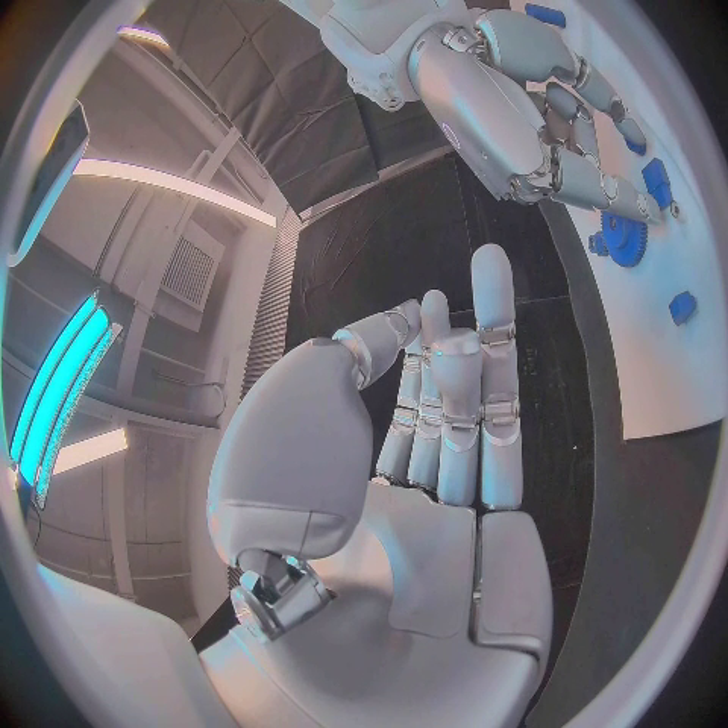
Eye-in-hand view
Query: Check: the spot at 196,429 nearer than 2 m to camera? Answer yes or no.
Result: yes
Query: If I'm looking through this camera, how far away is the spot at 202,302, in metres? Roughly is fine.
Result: about 1.57 m
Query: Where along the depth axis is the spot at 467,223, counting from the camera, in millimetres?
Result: about 734 mm
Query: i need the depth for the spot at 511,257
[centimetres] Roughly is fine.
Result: about 62 cm
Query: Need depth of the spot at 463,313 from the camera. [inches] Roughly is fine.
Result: about 27 in
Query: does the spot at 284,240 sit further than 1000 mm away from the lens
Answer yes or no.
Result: yes
